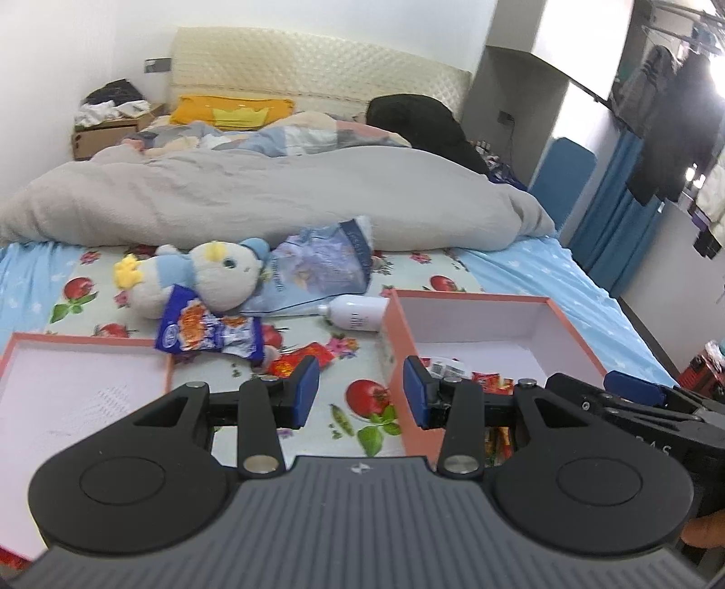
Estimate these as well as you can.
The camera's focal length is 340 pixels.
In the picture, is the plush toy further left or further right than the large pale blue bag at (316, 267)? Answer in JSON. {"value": "left"}
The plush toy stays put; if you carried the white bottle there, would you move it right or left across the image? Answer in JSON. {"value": "left"}
